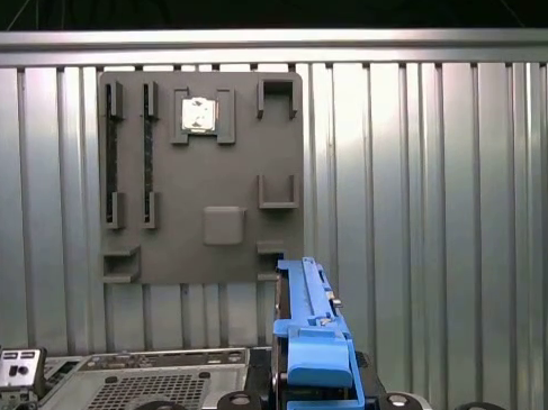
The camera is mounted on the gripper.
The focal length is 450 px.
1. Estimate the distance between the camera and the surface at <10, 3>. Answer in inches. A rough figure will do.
50
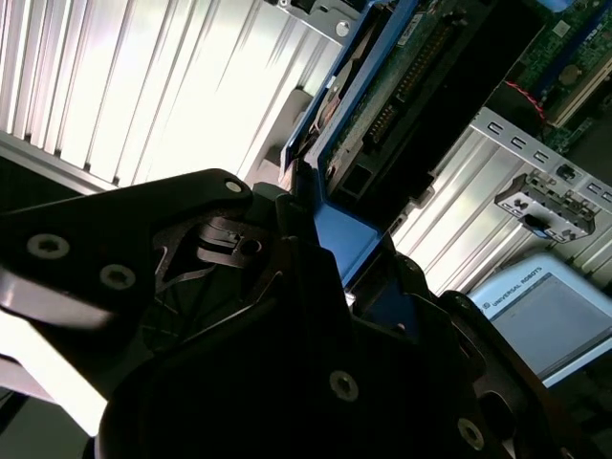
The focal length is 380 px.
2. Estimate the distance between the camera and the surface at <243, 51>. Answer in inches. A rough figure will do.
16
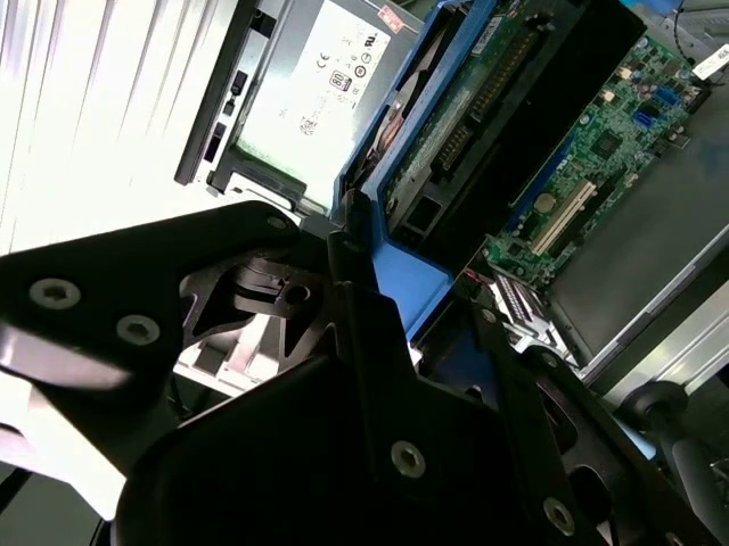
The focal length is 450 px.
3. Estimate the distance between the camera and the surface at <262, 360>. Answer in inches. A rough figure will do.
15
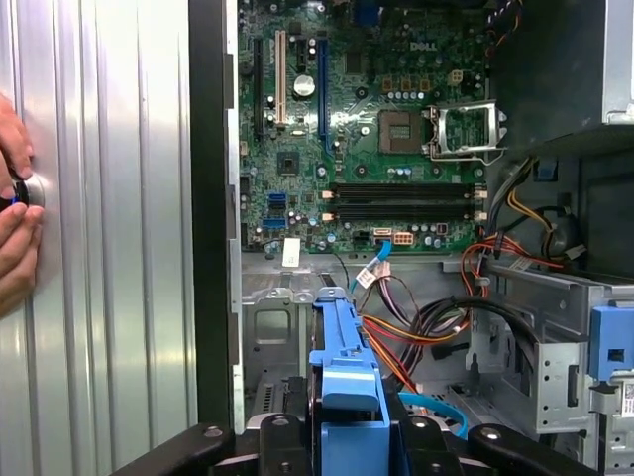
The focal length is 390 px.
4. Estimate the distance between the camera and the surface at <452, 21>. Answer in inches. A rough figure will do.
15
